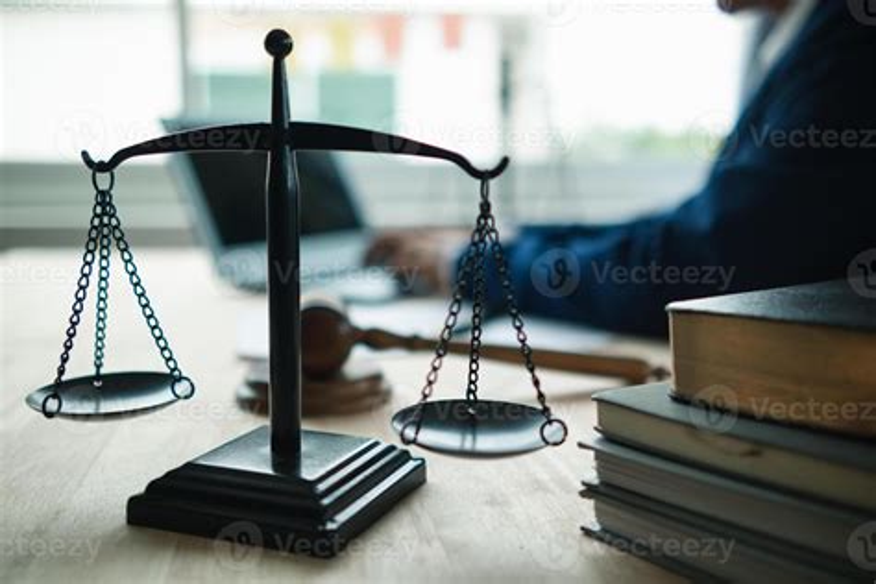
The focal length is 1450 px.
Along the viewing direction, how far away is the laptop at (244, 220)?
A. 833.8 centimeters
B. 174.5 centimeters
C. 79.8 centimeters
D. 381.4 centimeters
B
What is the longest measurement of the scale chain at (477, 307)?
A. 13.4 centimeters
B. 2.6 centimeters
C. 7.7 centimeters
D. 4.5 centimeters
A
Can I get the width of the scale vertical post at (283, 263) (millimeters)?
17 millimeters
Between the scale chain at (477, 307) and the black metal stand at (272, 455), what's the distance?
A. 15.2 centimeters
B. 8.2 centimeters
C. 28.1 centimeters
A
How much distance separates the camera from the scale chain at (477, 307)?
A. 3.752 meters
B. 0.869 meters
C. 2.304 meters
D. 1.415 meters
B
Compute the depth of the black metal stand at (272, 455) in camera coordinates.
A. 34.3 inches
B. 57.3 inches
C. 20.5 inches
A
